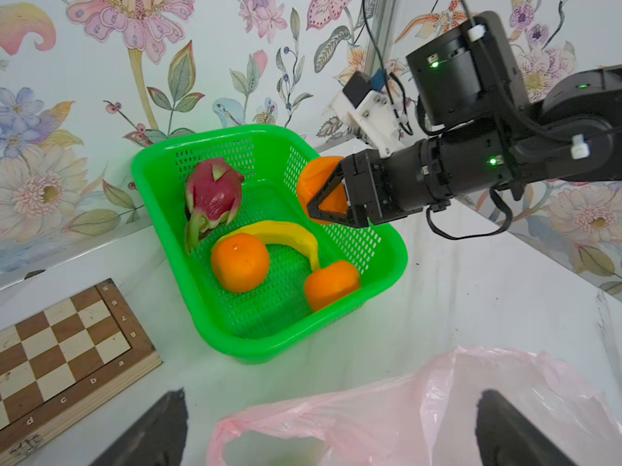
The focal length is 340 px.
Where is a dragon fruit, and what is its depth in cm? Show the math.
Pixel: (212, 186)
Opposite edges: (186, 205), (240, 205)
Size in pixels = 240 − 186 = 54 px
Real size ≈ 7.4 cm
Depth = focal length × real size ÷ size in pixels = 340 × 7.4 ÷ 54 = 46.6 cm
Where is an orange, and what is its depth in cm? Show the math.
Pixel: (239, 257)
Opposite edges: (215, 276), (267, 250)
Size in pixels = √((267 − 215)² + (276 − 250)²) = 58 px
Real size ≈ 7.2 cm
Depth = focal length × real size ÷ size in pixels = 340 × 7.2 ÷ 58 = 42.2 cm
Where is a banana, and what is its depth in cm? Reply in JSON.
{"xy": [275, 232], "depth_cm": 50.6}
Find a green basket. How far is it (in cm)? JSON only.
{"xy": [249, 325], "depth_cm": 42.4}
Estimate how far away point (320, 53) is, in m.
0.68
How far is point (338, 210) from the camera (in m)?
0.38
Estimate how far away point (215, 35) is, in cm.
51.4
